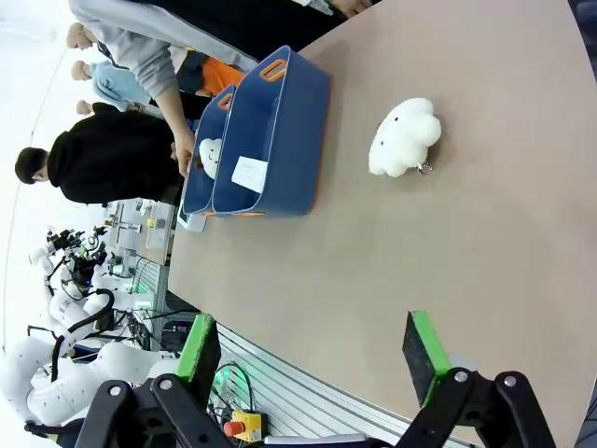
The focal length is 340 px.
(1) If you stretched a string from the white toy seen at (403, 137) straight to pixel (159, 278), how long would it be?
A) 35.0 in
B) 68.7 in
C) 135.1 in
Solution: B)
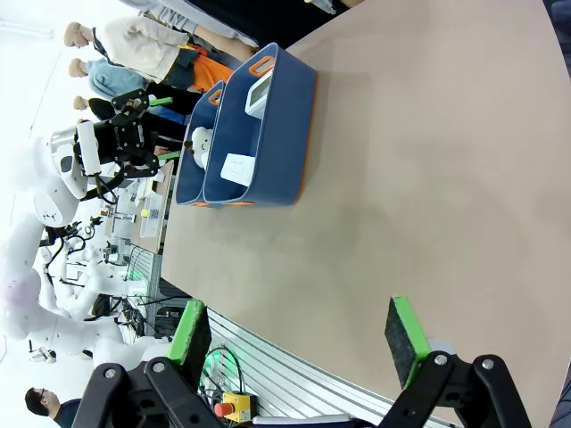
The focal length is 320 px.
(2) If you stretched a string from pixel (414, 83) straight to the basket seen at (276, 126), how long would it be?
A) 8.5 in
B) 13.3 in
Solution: A)
